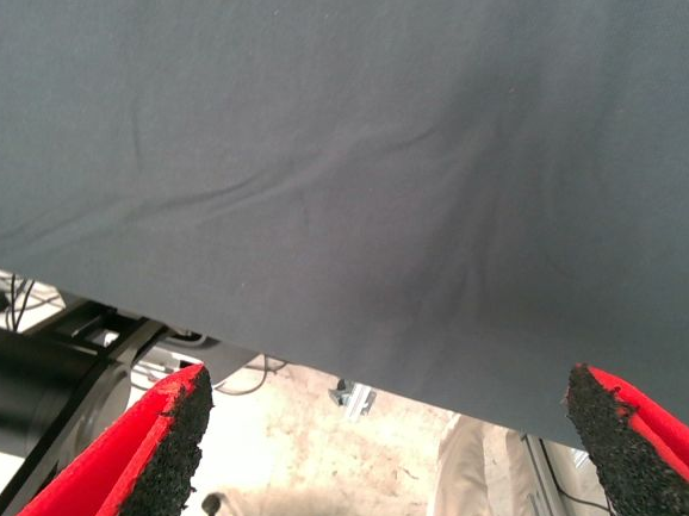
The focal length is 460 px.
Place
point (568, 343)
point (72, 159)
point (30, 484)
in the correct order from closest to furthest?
point (72, 159) < point (568, 343) < point (30, 484)

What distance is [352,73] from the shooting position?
180 mm

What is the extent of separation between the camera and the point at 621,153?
18.4 centimetres

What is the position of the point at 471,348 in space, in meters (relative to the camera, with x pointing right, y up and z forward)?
(0.065, -0.046, 0.232)

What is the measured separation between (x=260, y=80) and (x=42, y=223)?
128 mm

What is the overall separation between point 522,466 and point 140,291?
1.087 m

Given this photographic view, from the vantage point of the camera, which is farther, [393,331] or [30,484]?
[30,484]

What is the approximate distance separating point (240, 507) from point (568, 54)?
6.366 ft

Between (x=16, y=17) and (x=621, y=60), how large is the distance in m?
0.230

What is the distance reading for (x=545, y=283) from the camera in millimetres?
212

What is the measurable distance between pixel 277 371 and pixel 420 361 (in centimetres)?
124.9

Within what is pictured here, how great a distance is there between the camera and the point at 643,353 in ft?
0.736

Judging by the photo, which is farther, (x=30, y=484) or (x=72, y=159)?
(x=30, y=484)

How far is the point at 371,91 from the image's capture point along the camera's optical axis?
0.598ft

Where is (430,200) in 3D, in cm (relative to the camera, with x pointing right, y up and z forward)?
(3.7, 2.5, 20.0)

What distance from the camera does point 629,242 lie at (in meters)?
0.200

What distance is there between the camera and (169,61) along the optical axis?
18.3 centimetres

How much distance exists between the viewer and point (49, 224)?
0.718ft

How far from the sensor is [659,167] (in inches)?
7.28

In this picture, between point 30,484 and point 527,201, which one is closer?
point 527,201

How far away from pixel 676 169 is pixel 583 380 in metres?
0.144

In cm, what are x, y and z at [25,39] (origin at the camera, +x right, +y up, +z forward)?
(-12.6, 8.6, 18.3)

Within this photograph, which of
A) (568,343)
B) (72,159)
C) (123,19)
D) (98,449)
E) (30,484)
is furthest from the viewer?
(30,484)
